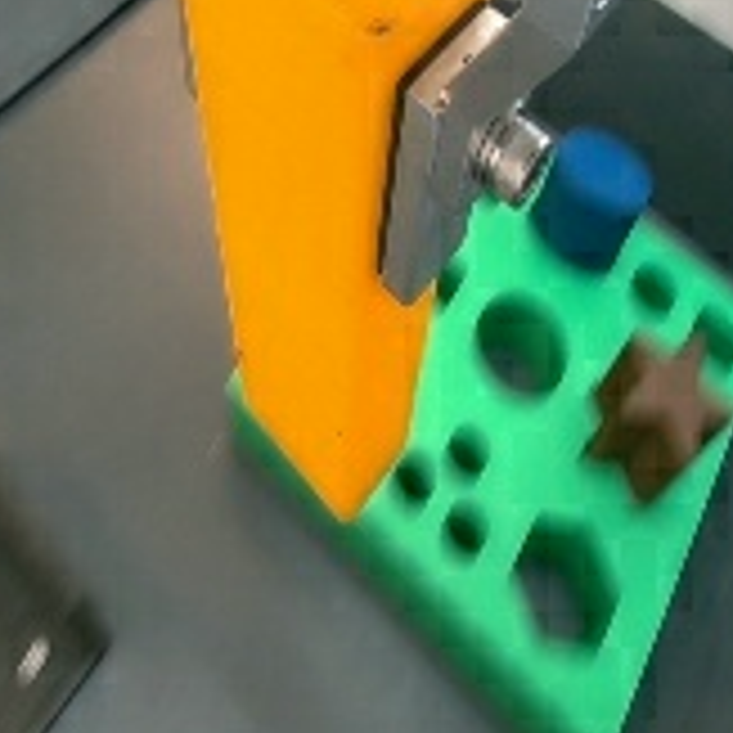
Along the camera's viewing axis, the point at column 393, row 38 is ten centimetres out.
Looking at the point at column 209, row 240 and the point at column 613, row 173, the one further back is the point at column 209, row 240.
Along the camera's viewing axis, the point at column 406, row 532 is thirty-seven centimetres out.
A straight line from the point at column 209, row 240 to the point at column 393, row 38 would be thirty-nine centimetres long.
The picture puts the point at column 83, row 78 at a depth of fifty-one centimetres.
Taking depth into account, the point at column 564, row 564 and the point at column 406, row 532 are ten centimetres apart.
The camera is separated from the point at column 164, row 402 by forty-three centimetres.
The point at column 564, row 564 appears at a camera distance of forty centimetres.
